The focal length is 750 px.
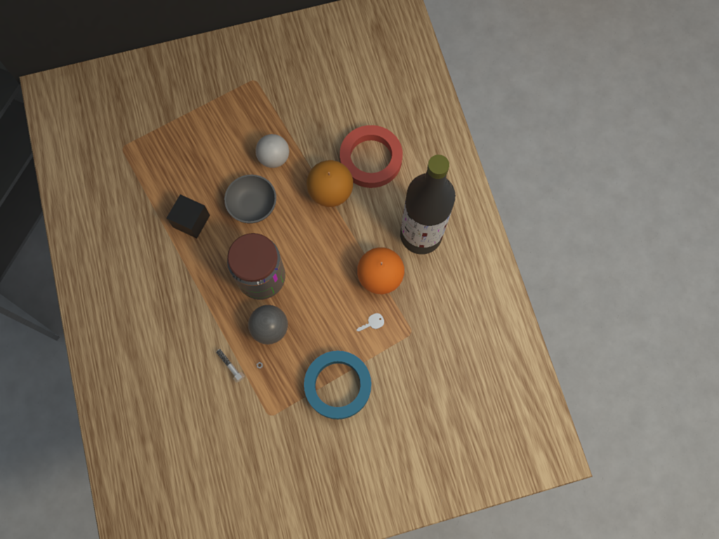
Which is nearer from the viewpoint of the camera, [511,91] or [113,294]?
[113,294]

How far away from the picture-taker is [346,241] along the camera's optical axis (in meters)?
1.340

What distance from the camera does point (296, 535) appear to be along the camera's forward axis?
120.1cm

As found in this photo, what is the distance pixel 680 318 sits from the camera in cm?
223.1

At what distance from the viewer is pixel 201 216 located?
1315 mm

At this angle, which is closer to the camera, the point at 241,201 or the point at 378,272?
the point at 378,272

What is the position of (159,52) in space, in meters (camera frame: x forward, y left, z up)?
(1.448, 0.385, 0.418)

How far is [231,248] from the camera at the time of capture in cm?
120.7

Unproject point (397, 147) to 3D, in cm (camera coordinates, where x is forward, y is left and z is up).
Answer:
(136.7, -7.0, 22.2)

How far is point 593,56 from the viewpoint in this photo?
2.480 metres

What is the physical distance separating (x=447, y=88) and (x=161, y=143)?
1.793ft

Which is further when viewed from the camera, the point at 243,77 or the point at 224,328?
the point at 243,77

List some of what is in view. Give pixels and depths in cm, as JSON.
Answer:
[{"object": "bowl", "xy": [250, 198], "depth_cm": 135.8}]

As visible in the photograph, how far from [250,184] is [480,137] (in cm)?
122.0

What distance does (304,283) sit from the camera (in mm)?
1318

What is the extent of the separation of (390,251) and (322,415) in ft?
0.976

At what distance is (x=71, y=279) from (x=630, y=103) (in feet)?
6.104

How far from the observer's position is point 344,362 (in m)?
1.257
